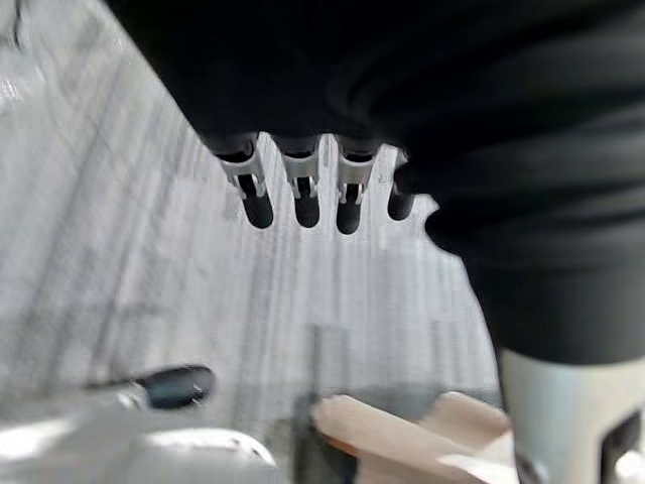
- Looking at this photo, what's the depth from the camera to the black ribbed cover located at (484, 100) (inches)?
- around 2.0 inches
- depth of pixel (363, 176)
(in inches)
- around 5.9 inches
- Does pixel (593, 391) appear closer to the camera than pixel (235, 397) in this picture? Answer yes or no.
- yes
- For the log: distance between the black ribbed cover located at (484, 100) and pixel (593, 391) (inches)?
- around 2.6 inches
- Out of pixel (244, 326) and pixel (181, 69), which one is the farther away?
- pixel (244, 326)
